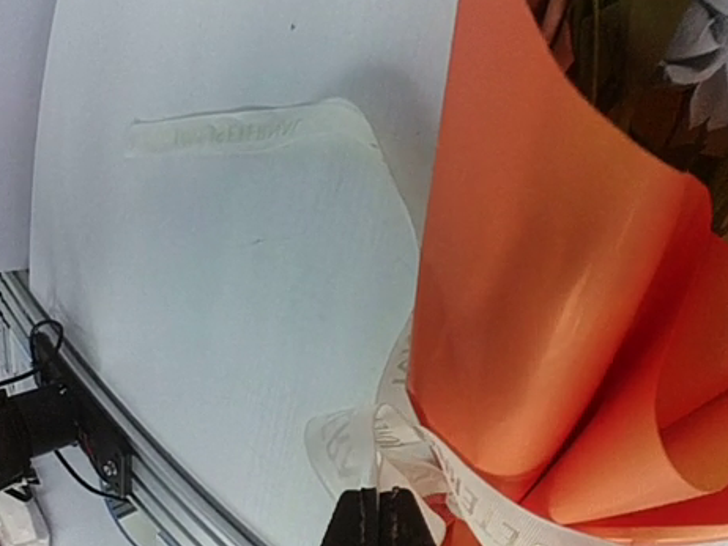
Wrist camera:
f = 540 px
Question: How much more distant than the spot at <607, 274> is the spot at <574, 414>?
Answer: 2.8 cm

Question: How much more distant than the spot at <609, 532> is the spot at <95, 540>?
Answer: 43.5 cm

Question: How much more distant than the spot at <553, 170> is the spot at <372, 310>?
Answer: 17.0 cm

